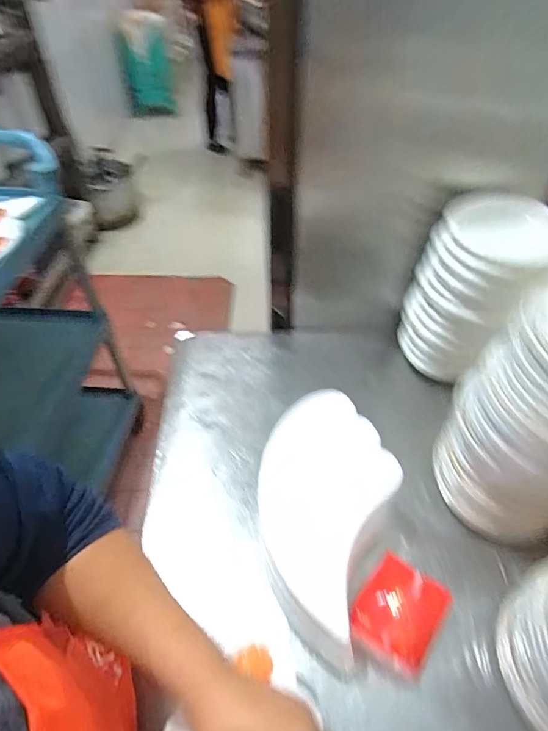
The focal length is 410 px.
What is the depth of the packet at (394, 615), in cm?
49.1
